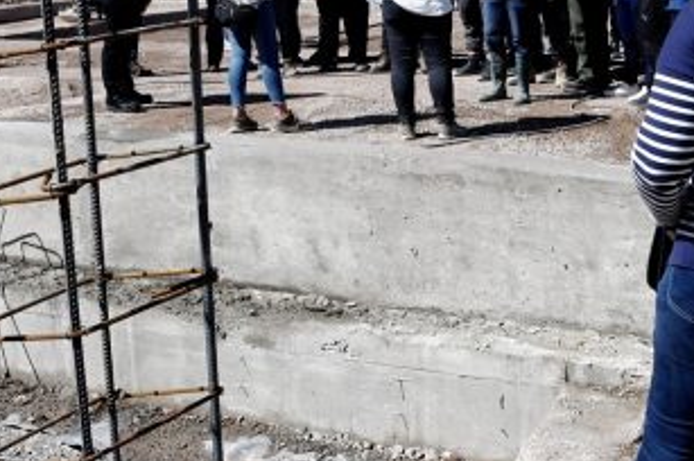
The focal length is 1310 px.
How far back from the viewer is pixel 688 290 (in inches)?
104

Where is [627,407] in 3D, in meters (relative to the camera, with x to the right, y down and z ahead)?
(1.00, 0.64, 4.65)

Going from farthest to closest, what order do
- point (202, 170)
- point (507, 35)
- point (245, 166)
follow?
point (507, 35) → point (245, 166) → point (202, 170)

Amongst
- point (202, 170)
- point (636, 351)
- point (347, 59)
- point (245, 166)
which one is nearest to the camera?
point (202, 170)

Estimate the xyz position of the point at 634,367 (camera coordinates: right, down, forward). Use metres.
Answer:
(1.07, 0.51, 4.85)

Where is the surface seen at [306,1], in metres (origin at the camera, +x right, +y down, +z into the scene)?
(-0.56, -3.20, 18.37)

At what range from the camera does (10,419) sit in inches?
251

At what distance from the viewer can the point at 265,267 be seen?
6091 millimetres

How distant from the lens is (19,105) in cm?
1013

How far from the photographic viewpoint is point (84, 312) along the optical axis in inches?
247

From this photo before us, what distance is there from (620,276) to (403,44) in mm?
2895

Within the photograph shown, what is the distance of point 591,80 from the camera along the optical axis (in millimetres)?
9552

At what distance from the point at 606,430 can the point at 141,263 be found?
2.74m

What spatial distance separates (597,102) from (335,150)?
3889 millimetres

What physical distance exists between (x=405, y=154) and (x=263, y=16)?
9.48ft

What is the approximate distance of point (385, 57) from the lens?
11.4 metres

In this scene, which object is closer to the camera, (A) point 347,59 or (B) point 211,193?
(B) point 211,193

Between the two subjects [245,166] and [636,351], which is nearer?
[636,351]

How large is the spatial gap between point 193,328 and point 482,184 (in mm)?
1543

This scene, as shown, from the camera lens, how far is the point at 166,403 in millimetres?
6145

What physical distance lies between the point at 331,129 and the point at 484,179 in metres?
3.20

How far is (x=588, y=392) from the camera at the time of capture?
16.1 ft

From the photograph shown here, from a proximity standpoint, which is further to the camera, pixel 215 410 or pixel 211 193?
pixel 211 193
